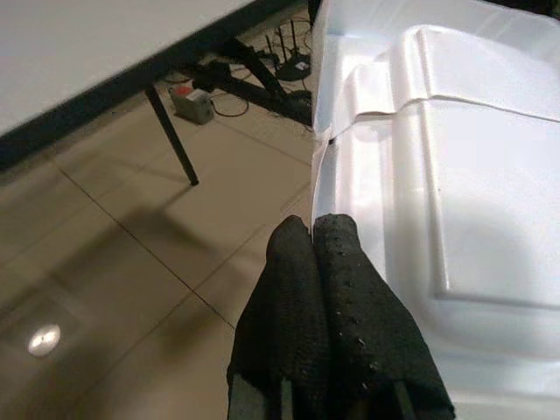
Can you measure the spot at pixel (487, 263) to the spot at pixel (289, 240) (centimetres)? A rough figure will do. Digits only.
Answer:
5
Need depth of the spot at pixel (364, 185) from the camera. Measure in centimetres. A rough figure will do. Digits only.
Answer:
12
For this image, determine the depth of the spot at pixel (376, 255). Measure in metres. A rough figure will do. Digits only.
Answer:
0.11
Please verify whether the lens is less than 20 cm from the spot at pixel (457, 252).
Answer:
Yes
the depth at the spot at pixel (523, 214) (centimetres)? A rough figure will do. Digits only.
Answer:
10
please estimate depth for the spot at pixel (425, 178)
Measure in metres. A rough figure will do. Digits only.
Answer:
0.10
